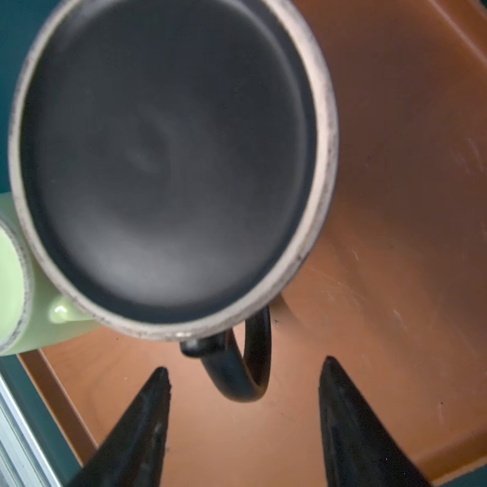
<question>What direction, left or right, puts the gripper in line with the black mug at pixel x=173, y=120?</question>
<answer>left</answer>
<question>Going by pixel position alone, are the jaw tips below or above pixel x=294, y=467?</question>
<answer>In the photo, the jaw tips are above pixel x=294, y=467.</answer>
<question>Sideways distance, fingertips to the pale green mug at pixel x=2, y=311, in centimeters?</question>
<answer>For the pale green mug at pixel x=2, y=311: 9.2 cm to the left.</answer>
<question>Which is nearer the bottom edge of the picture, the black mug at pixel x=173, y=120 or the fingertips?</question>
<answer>The fingertips are closer to the bottom edge than the black mug at pixel x=173, y=120.</answer>
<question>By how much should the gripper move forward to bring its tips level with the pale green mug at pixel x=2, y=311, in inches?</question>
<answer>Approximately 0.8 in.</answer>
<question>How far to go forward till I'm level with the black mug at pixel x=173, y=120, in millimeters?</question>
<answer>The black mug at pixel x=173, y=120 is 15 mm ahead.</answer>
